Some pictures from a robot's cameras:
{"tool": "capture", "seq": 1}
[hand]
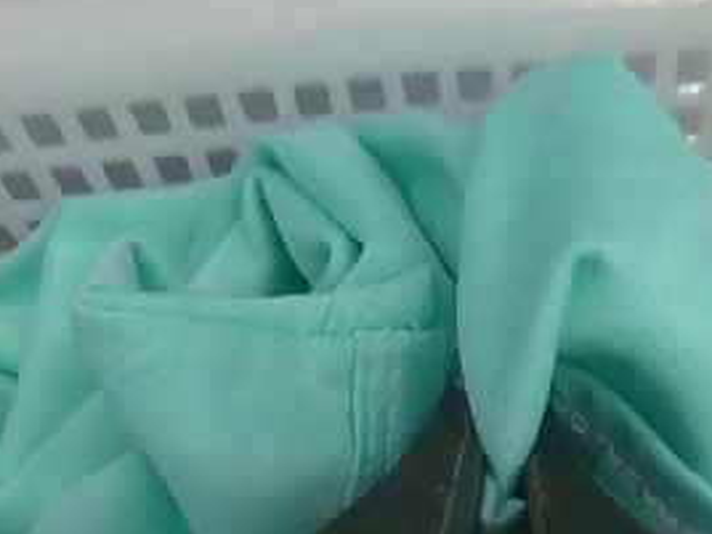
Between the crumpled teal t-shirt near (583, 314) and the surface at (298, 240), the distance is 8 centimetres.
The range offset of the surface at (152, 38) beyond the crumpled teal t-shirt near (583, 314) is 7 centimetres.
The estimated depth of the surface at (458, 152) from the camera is 19 centimetres.
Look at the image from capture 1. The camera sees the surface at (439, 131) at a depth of 20 centimetres.
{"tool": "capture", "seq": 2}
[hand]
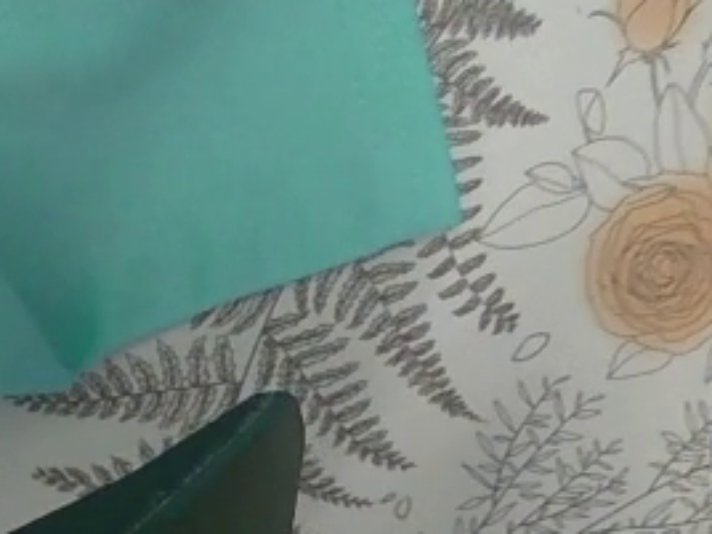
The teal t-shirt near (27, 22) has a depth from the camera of 17 centimetres.
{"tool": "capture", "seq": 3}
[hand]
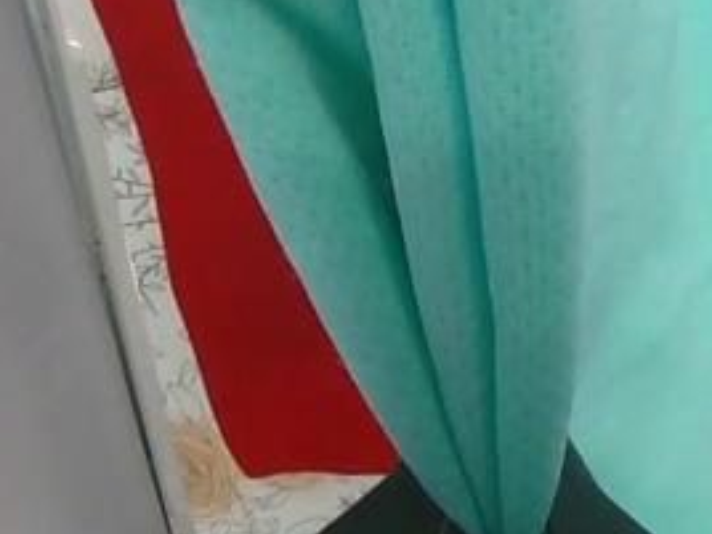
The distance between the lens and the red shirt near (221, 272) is 33 centimetres.
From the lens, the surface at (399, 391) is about 10 centimetres away.
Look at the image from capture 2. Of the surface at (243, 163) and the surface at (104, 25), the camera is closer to the surface at (104, 25).
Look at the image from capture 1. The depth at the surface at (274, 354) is 17 centimetres.
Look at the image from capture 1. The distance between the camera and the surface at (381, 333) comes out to 17 centimetres.
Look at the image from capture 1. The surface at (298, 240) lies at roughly 19 centimetres from the camera.
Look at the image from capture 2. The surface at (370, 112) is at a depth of 21 centimetres.
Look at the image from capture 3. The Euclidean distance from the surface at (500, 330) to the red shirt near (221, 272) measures 24 centimetres.
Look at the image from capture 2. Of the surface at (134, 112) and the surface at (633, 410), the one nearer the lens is the surface at (134, 112).
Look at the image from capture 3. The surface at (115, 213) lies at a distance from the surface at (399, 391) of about 28 centimetres.
